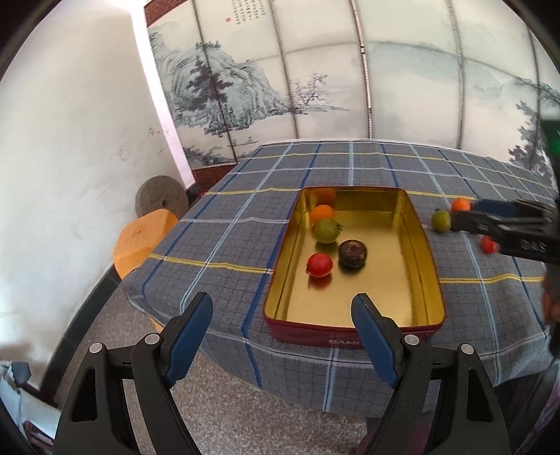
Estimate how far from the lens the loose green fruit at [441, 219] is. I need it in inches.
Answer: 10.3 inches.
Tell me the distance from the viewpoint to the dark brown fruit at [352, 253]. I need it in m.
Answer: 0.257 metres.
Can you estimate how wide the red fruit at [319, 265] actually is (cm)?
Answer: 3.2 centimetres.
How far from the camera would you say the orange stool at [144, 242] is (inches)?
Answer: 27.7 inches.
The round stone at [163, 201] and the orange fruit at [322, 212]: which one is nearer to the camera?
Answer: The orange fruit.
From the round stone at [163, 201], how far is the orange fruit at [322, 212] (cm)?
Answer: 149.7 centimetres.
